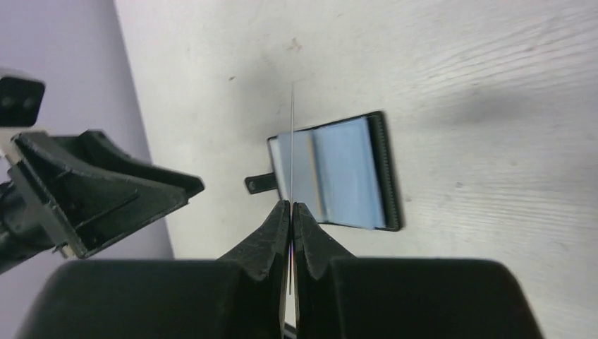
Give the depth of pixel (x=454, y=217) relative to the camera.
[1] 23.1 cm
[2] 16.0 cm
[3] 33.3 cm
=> 1
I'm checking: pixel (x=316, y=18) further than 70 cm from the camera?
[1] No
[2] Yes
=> 1
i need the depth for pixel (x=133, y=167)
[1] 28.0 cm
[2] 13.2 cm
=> 1
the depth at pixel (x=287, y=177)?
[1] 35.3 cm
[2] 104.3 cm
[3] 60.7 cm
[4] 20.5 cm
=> 1
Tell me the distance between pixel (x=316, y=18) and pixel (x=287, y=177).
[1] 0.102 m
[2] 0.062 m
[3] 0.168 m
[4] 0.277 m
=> 3
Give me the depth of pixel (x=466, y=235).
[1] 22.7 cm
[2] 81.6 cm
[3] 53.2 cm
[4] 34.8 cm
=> 1
